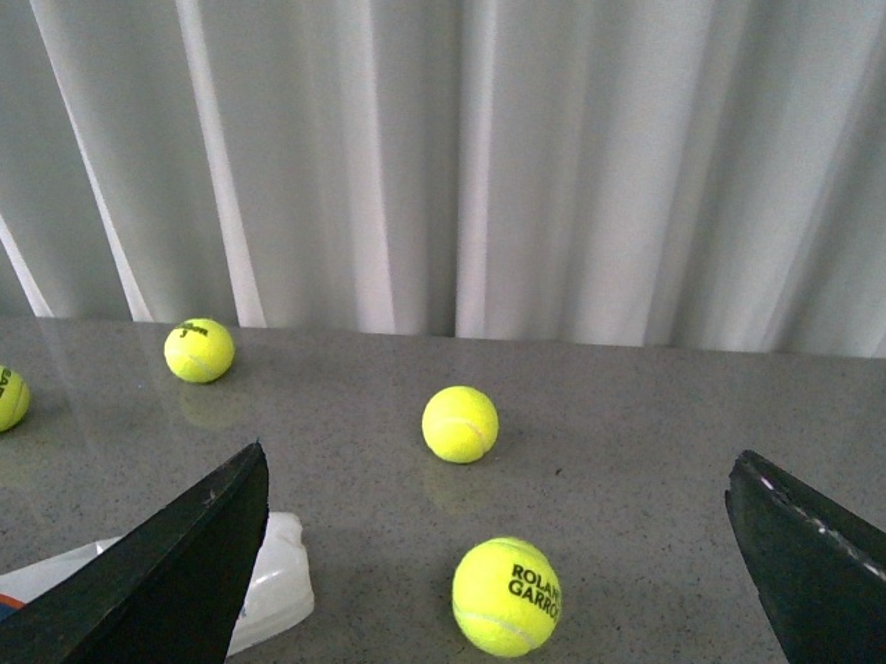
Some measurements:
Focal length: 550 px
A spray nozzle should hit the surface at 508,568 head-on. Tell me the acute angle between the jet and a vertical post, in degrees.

6°

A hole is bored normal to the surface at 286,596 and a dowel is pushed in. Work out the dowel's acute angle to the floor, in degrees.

6°

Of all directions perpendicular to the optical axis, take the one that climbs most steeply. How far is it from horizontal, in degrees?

61°

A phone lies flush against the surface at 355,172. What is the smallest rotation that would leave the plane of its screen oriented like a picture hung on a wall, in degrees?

5°

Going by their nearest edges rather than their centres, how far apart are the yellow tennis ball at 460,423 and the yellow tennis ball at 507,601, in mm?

121 millimetres

